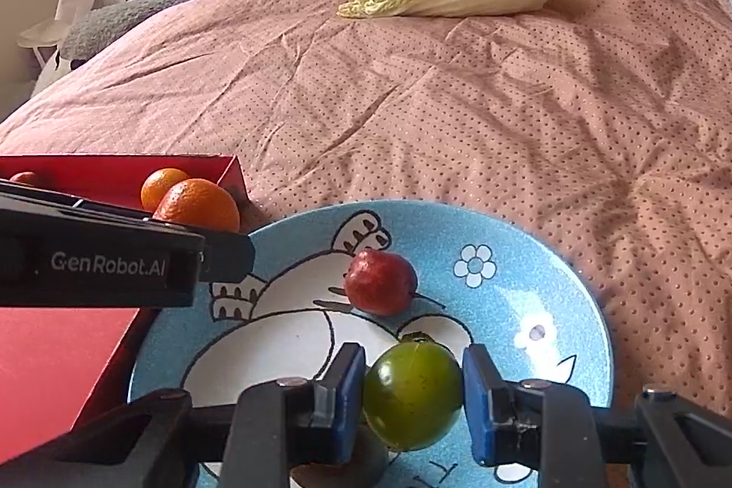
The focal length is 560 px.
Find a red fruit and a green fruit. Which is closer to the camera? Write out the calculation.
Red fruit: pixel (380, 281), depth ≈ 26.0 cm
Green fruit: pixel (413, 394), depth ≈ 13.0 cm
Compare the depths: 13.0 < 26.0
Closer: green fruit
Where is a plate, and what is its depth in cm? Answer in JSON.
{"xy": [565, 311], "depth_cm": 24.0}
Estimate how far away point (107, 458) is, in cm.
7.1
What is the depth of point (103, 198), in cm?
36.4
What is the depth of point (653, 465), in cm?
7.4
